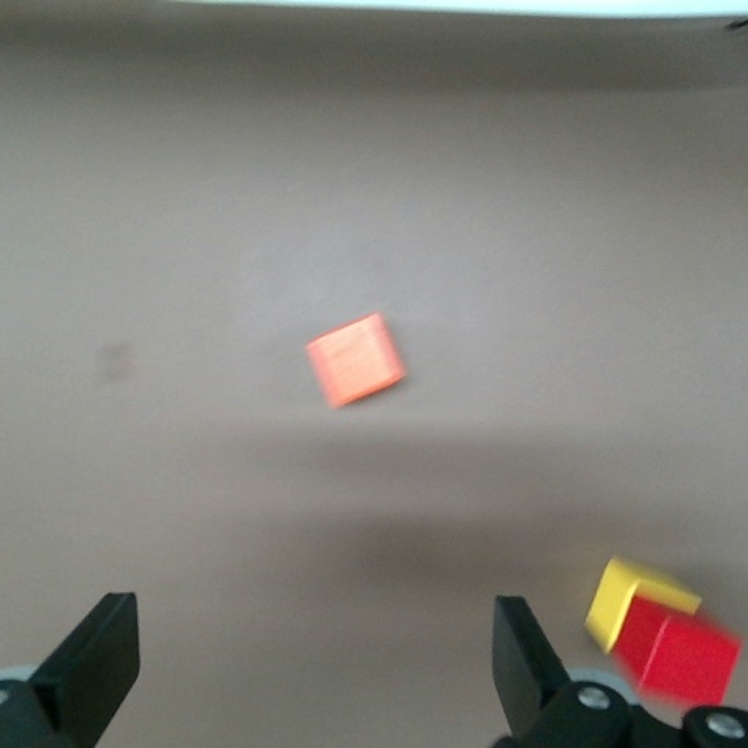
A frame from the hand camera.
Am I right that the orange cube at pixel 356,357 is wider than 0.027 meters? Return a boolean.
true

How far does the yellow block at pixel 630,597 sit from the red block at pixel 678,652, in meters?
0.053

please estimate depth for the orange cube at pixel 356,357
(Unit: meters)
0.420

